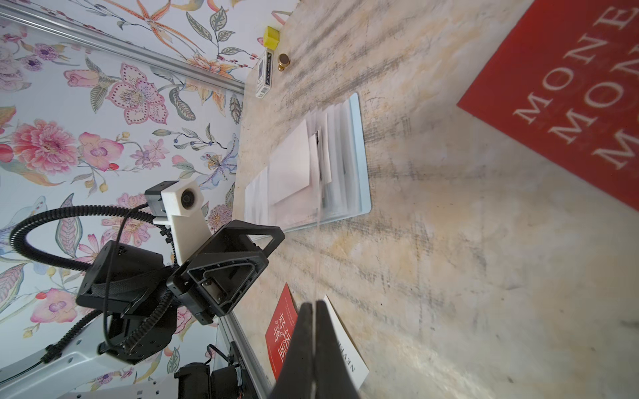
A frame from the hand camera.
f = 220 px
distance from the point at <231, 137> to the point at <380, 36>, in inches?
27.0 in
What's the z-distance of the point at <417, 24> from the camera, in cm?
22.2 cm
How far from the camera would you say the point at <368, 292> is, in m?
0.240 m
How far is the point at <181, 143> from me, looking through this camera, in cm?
74.8 cm
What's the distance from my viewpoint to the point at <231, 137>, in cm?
83.4 cm
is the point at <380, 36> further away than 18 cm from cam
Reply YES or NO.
YES
